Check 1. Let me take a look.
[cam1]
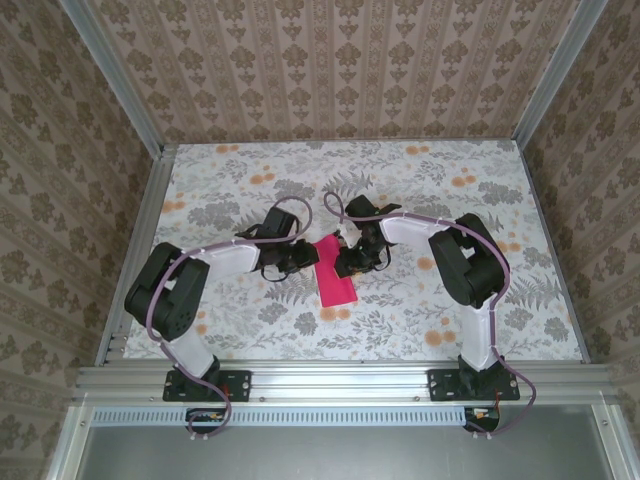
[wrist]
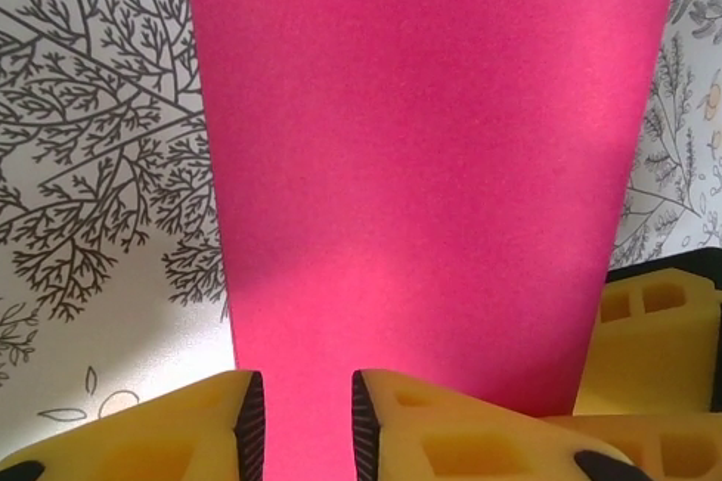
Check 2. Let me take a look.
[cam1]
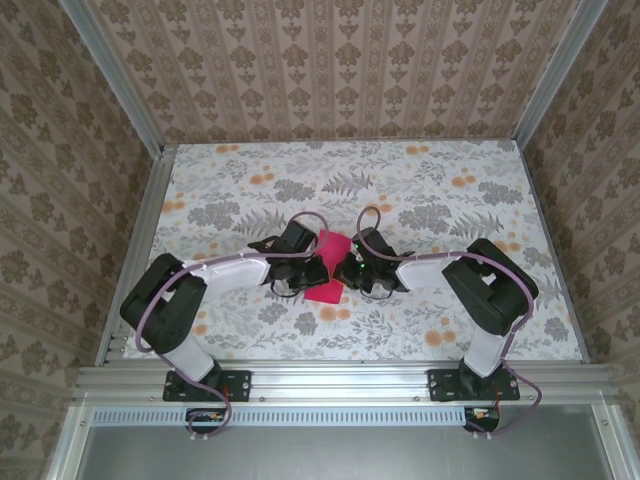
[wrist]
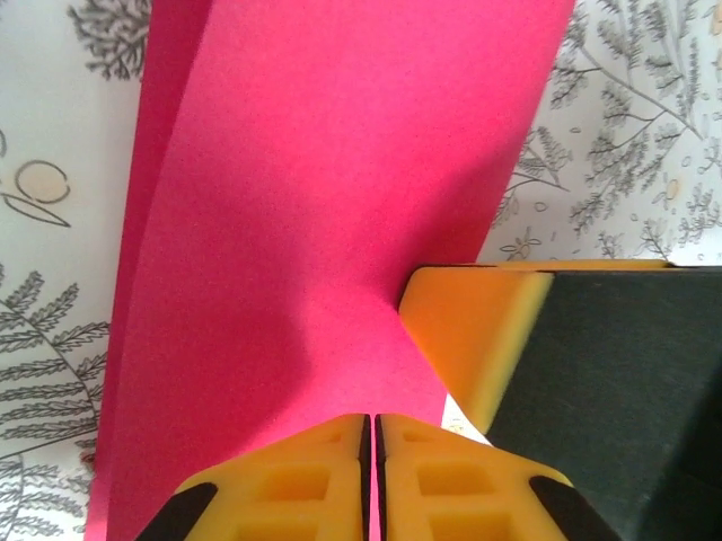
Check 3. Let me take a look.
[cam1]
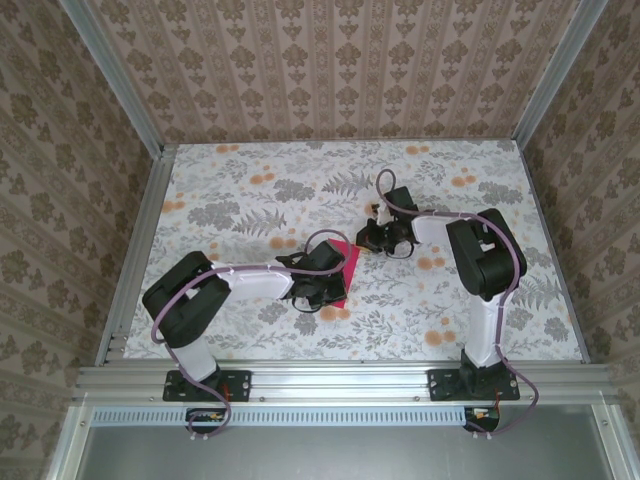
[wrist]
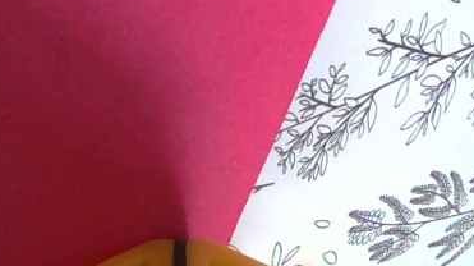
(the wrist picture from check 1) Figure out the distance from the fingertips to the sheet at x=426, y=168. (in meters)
0.045 m
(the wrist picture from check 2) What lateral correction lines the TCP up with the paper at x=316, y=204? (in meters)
left: 0.013 m
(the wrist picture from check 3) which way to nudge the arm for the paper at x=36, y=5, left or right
left
